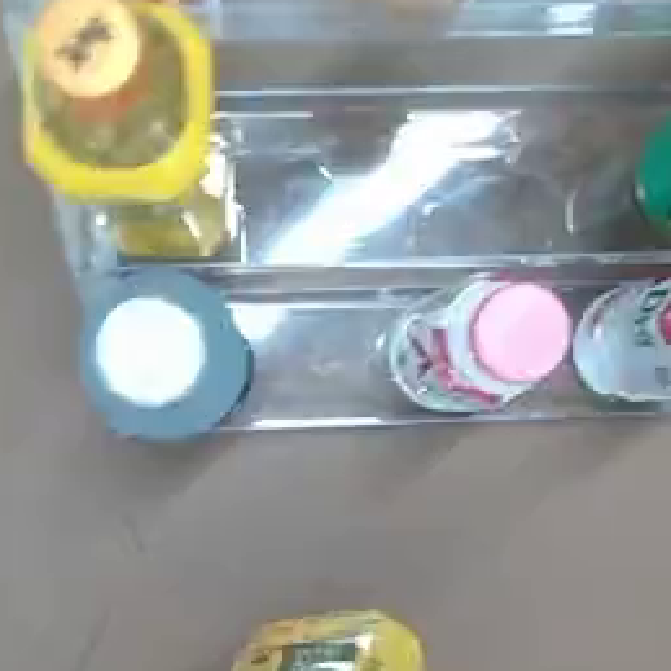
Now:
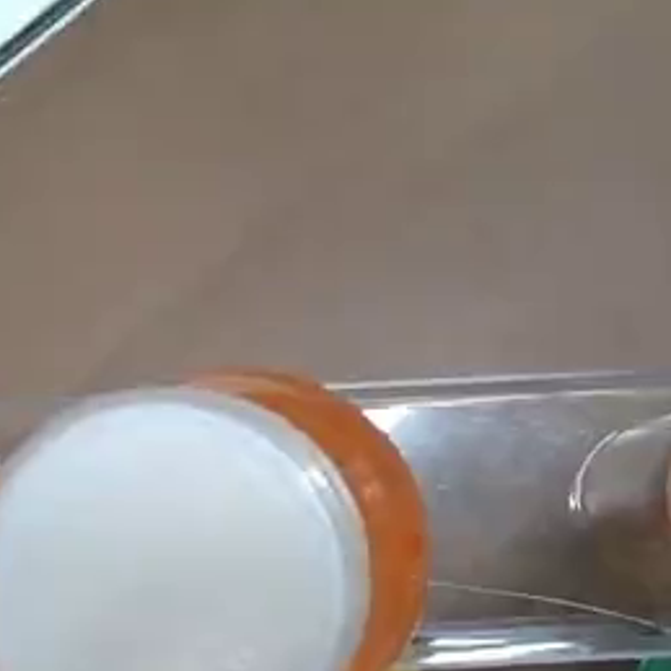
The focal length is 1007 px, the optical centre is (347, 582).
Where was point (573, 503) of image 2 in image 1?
out of view
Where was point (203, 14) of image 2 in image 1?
out of view
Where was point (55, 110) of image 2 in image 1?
out of view
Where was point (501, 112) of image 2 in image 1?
out of view
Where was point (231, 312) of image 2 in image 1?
out of view
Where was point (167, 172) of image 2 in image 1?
out of view
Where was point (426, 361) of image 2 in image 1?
out of view
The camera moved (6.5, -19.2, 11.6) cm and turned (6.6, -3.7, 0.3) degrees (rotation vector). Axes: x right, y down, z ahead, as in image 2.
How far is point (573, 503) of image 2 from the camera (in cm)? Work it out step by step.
Same point in image 1: out of view, so can't triangulate
Depth by eye ≈ 28.3 cm
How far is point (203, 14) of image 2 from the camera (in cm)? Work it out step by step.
Same point in image 1: out of view, so can't triangulate
Depth by eye ≈ 46.0 cm
